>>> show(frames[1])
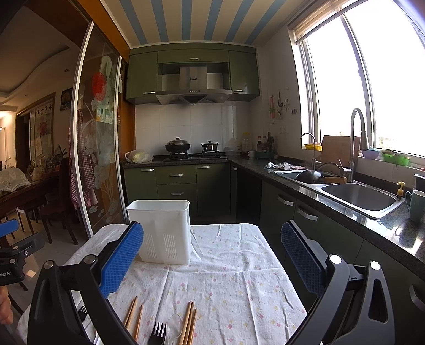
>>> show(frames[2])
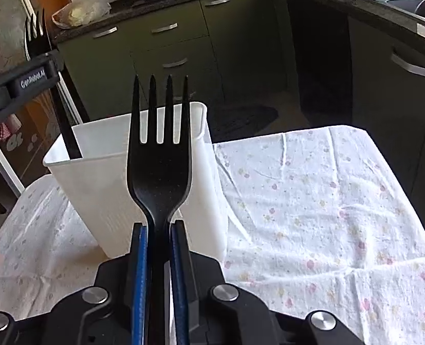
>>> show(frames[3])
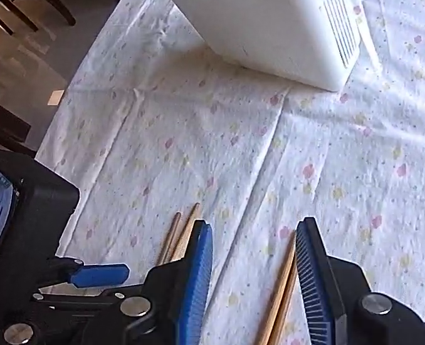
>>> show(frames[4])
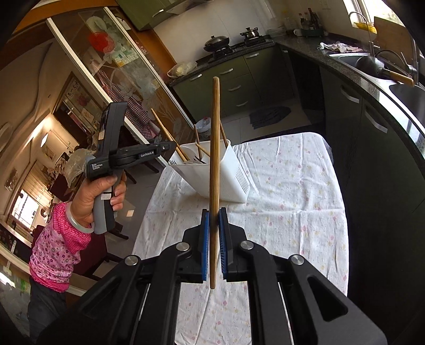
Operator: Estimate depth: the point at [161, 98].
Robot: The camera is 1.53 metres from the point at [161, 98].
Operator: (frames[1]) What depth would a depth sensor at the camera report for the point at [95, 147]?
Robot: I'd estimate 1.22 metres.
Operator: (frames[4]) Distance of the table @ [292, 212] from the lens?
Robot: About 0.32 metres.
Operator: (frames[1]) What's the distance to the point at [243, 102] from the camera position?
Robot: Depth: 2.41 metres.
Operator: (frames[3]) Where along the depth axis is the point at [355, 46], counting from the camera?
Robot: It's roughly 0.29 metres from the lens.
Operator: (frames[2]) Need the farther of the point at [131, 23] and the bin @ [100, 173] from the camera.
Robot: It would be the point at [131, 23].
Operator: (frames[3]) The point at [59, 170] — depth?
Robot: Its depth is about 0.44 metres.
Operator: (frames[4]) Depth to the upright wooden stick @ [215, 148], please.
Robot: The camera is 0.10 metres from the upright wooden stick @ [215, 148].
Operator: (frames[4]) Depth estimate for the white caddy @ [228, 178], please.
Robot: Roughly 0.32 metres.
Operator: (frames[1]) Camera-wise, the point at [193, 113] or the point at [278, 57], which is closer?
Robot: The point at [278, 57] sits closer.
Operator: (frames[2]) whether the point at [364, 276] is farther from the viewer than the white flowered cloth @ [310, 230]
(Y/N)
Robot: N
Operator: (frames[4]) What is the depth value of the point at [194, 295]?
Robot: Maybe 0.29 metres.
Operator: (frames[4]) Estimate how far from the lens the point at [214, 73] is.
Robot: Roughly 1.51 metres.
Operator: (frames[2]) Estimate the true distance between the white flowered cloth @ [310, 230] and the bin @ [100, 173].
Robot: I'd say 0.23 metres.
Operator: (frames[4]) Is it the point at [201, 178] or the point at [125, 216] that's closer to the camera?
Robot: The point at [201, 178] sits closer.
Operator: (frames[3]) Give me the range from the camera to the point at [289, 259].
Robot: It's roughly 0.27 metres from the lens.
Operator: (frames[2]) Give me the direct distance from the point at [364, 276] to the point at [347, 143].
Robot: About 0.22 metres.
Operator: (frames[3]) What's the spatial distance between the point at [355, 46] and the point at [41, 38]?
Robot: Just about 2.44 metres.
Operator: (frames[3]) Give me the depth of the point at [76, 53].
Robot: I'd say 1.93 metres.
